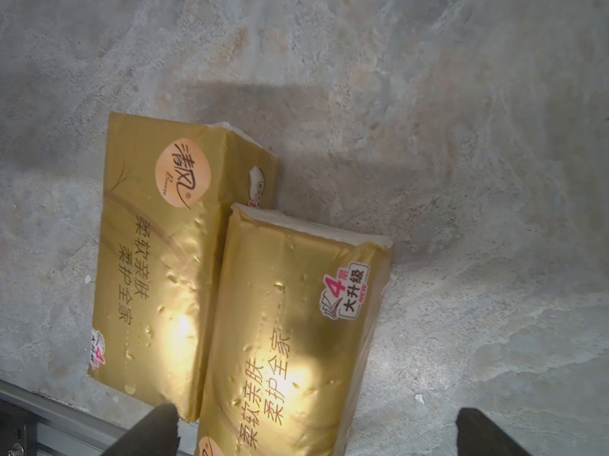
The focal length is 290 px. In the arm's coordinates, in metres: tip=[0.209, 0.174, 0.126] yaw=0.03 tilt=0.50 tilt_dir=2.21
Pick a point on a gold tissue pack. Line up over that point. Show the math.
Gold tissue pack: at (303, 275)
Where the gripper would land: (342, 367)
Error right in the image ≈ -0.017 m
Error up in the image ≈ 0.039 m
Image right, in the arm's axes = (cos(yaw), sin(yaw)) = (cos(0.03), sin(0.03)) = (1.000, 0.030)
Image up, in the arm's axes = (-sin(yaw), cos(yaw)) = (-0.030, 1.000)
Move = error right * image right + error up * image up = -0.017 * (1.000, 0.030) + 0.039 * (-0.030, 1.000) = (-0.018, 0.038) m
New position = tip + move = (0.209, 0.174) + (-0.018, 0.038) = (0.191, 0.212) m
Distance to move = sqrt((-0.018)^2 + 0.038^2) = 0.042 m
Lined up before the move (within 0.02 m)? 0.042 >= 0.02, so no
